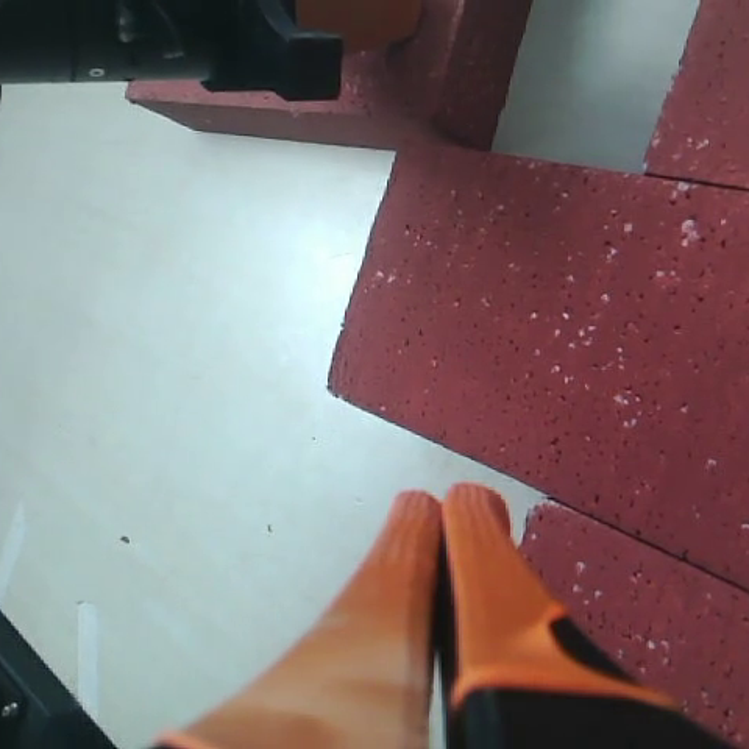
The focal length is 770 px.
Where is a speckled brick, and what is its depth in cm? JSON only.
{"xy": [712, 367], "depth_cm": 24.6}
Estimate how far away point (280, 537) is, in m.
0.406
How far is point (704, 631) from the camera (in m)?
0.234
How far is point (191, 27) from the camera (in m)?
0.240
